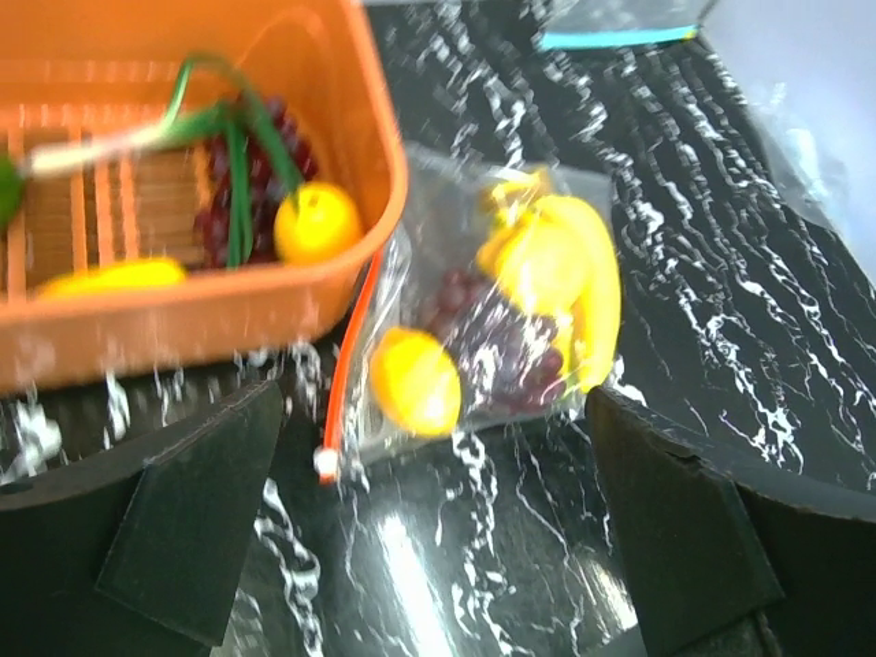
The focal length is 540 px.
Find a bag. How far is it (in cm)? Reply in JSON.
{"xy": [485, 322], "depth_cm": 39.7}
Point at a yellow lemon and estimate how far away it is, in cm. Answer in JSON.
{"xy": [315, 233], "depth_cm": 36.0}
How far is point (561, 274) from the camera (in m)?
0.401
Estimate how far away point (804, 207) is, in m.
0.669
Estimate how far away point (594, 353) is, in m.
0.423
